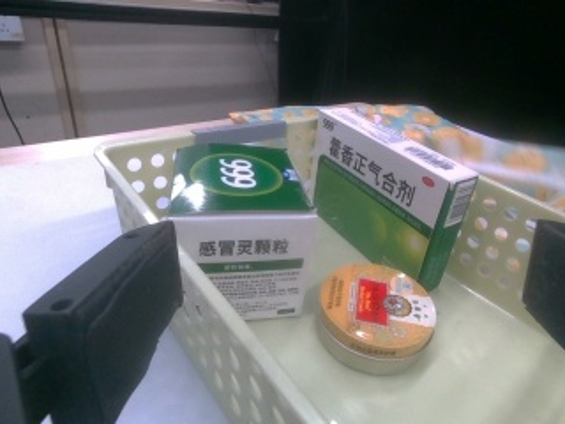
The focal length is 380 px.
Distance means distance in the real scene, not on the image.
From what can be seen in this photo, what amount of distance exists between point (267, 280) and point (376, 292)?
68mm

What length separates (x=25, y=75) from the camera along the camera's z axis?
4.297 feet

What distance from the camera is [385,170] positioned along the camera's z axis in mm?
261

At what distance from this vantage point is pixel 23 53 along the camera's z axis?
4.211 feet

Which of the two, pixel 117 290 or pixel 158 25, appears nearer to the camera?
pixel 117 290

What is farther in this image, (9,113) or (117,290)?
(9,113)

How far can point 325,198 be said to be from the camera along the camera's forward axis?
330 mm

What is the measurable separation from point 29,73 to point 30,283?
1343 mm

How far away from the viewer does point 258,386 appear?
5.29 inches

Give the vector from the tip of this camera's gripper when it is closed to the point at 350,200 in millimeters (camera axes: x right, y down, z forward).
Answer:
(35, -17, 189)

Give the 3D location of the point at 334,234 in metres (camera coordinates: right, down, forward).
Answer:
(0.045, 0.019, 0.326)

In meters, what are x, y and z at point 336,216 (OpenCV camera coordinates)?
(0.046, 0.004, 0.322)

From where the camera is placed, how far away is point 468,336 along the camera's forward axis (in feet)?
0.77

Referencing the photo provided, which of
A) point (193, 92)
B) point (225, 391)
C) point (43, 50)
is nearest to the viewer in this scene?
point (225, 391)

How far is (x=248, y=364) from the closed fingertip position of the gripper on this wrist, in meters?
0.06

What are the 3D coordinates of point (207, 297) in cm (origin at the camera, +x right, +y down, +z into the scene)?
(-2.6, 3.0, 13.8)

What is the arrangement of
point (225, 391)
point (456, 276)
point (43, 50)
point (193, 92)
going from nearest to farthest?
point (225, 391) → point (456, 276) → point (43, 50) → point (193, 92)

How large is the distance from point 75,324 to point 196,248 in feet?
0.47

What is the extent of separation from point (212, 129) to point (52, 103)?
1.37 m

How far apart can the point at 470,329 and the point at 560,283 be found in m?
0.19

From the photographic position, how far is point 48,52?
1319mm

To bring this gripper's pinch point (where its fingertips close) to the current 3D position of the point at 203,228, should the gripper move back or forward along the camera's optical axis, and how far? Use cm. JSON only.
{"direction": "forward", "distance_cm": 8.3}

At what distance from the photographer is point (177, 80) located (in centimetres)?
161.2

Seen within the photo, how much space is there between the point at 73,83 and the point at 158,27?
368mm

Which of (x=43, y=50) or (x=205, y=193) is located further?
(x=43, y=50)

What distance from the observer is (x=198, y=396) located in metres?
0.20

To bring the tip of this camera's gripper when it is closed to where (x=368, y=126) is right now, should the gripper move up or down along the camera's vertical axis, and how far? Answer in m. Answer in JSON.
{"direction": "up", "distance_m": 0.073}
